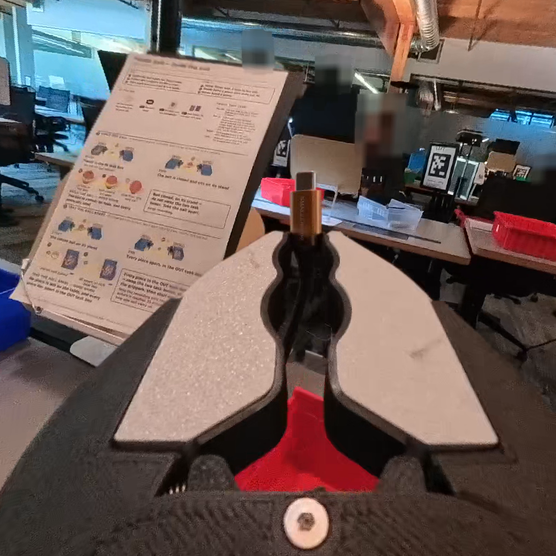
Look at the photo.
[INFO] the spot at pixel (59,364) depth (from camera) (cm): 61.2
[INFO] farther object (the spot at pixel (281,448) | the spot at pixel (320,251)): spot at pixel (281,448)
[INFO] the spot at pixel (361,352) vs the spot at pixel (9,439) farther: spot at pixel (9,439)
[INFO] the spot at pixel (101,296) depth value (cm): 53.7
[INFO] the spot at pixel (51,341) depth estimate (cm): 66.5
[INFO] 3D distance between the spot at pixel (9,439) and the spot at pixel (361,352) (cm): 54.6
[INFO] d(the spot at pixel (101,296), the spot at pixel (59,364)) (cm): 16.1
